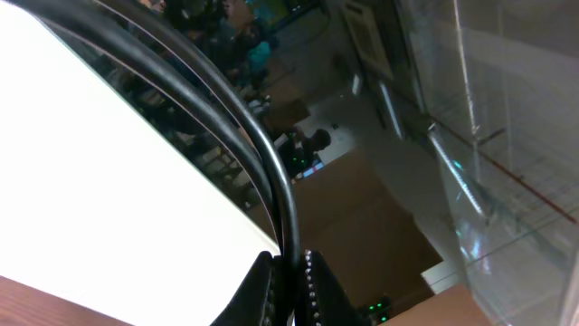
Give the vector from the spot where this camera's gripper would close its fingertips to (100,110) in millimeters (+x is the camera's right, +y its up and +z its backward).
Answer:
(-263, 106, -308)

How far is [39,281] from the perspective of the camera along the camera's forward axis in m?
0.545

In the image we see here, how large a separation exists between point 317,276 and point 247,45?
2434 millimetres

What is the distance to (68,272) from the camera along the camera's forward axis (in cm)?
54.8

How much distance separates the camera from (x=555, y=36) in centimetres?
174.3

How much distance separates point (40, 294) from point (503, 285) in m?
3.874

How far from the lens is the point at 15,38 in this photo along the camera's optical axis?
1.099ft

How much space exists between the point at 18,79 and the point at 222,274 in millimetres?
507

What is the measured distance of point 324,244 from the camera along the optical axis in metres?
1.370

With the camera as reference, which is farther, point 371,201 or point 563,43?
point 563,43

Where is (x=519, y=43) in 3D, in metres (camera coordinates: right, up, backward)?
(1.552, 0.811, -1.978)

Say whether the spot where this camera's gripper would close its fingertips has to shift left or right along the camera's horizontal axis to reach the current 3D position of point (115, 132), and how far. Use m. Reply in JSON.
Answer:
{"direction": "left", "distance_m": 0.255}

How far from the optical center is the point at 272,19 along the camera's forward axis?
2230mm

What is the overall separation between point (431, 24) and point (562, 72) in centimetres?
107.2

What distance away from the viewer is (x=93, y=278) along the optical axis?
0.574 metres

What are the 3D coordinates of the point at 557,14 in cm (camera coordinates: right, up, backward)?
(151.6, 84.4, -166.3)

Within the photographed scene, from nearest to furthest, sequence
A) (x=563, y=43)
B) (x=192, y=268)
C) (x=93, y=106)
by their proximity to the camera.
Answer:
(x=93, y=106), (x=192, y=268), (x=563, y=43)

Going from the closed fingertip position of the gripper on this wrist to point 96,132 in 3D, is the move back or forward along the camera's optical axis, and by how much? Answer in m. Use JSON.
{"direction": "forward", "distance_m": 0.321}

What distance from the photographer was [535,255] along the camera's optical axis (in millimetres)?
2998

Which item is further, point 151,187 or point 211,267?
point 211,267

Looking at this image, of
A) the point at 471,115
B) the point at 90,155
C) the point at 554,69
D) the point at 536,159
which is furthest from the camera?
the point at 471,115

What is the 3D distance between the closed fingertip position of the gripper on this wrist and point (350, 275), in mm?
1217

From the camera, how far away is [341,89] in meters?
2.769

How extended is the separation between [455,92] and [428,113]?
54.8 centimetres

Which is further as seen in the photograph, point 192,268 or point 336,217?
point 336,217

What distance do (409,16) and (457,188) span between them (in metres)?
1.975

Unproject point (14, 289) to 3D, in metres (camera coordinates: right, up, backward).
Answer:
(-0.491, -0.223, -0.516)
